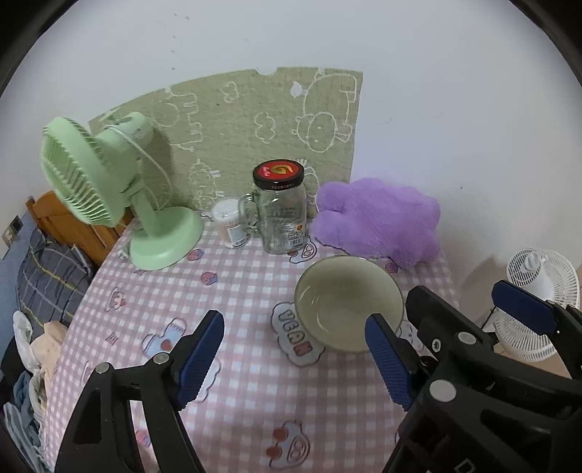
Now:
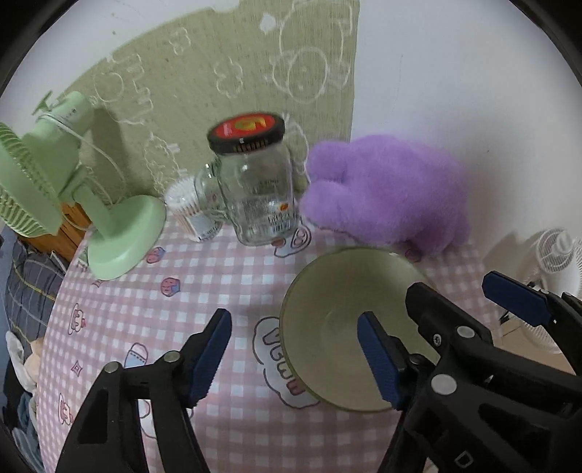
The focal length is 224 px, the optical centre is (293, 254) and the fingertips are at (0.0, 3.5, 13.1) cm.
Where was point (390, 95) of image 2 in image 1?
[380, 149]
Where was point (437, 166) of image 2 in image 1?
[409, 202]
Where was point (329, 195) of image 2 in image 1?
[331, 221]
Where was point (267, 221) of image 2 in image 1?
[287, 236]
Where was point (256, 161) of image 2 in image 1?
[283, 195]
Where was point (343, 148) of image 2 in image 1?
[344, 188]
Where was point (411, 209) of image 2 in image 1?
[388, 233]
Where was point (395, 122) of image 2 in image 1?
[383, 169]
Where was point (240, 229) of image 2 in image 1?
[266, 241]
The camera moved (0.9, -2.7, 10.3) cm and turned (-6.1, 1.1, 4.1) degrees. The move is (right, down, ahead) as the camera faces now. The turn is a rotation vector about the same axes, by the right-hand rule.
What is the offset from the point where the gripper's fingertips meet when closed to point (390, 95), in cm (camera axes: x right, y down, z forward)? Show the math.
In image 1: (380, 149)
Lens distortion: too large to triangulate
Depth by eye ≈ 19.8 cm
Right of the camera ≈ 11.6 cm
Down from the camera ≈ -18.9 cm
From the fingertips = (right, down, depth) - fingertips = (11.6, -18.9, 19.8) - (0.0, 3.5, 13.1) = (11.6, -22.4, 6.7) cm
Is that point where the fingertips would close? no
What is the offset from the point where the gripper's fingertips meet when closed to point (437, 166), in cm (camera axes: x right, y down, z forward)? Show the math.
In image 1: (409, 202)
Lens distortion: too large to triangulate
Depth by eye ≈ 20.1 cm
Right of the camera ≈ 16.4 cm
Down from the camera ≈ -10.0 cm
From the fingertips = (right, down, depth) - fingertips = (16.4, -10.0, 20.1) - (0.0, 3.5, 13.1) = (16.4, -13.5, 7.0) cm
Is that point where the fingertips would close? no
